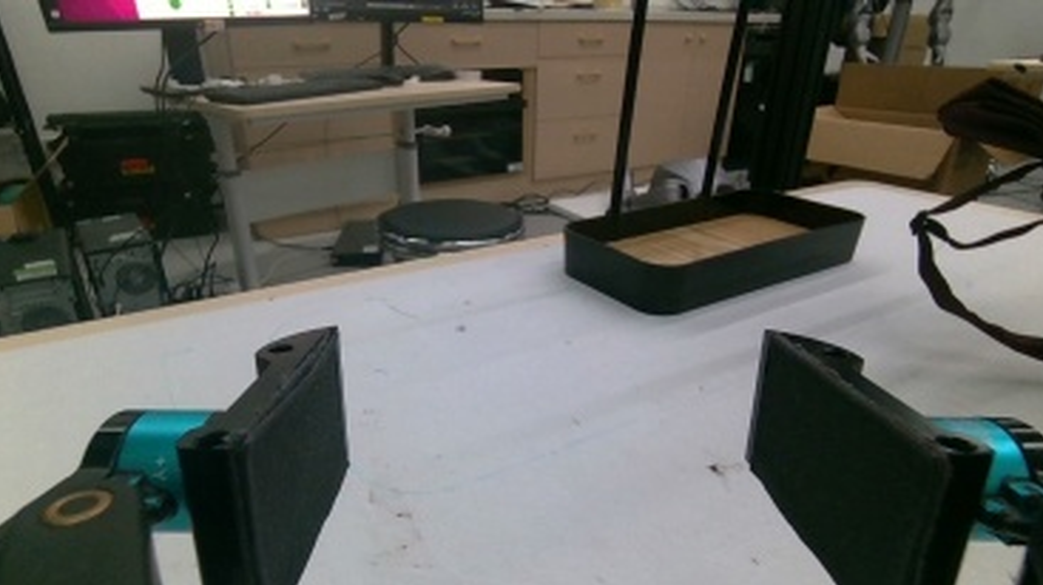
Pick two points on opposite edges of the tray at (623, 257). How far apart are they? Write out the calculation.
True size ≈ 19.9 cm
Edge pixels: (573, 277), (863, 223)
Size in the image = √((863 − 573)² + (277 − 223)²) = 295 px
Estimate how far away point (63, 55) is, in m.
2.358
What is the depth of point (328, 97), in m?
1.361
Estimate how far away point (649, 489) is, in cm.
22.1
